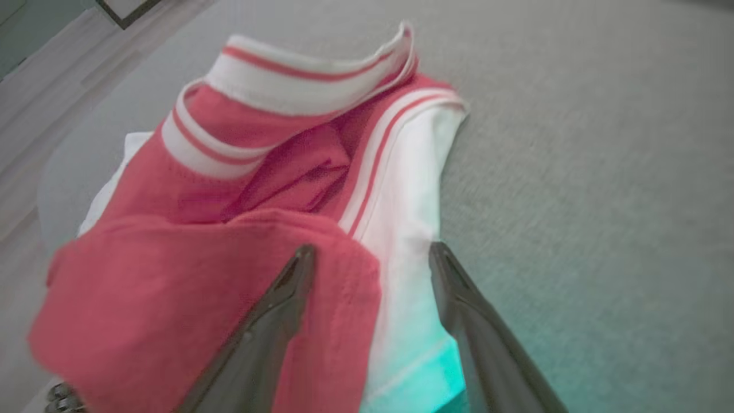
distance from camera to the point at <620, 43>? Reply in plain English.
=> The depth is 7.0 inches.
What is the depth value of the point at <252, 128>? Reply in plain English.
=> 4.6 inches from the camera.
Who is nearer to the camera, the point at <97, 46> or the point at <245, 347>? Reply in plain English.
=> The point at <245, 347>, by the look of it.
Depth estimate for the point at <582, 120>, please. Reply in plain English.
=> Close to 5.9 inches.
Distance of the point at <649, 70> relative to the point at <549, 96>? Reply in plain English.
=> Roughly 2.5 inches.
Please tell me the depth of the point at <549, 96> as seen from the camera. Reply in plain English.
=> Its depth is about 6.4 inches.
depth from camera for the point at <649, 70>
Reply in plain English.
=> Looks like 6.3 inches.
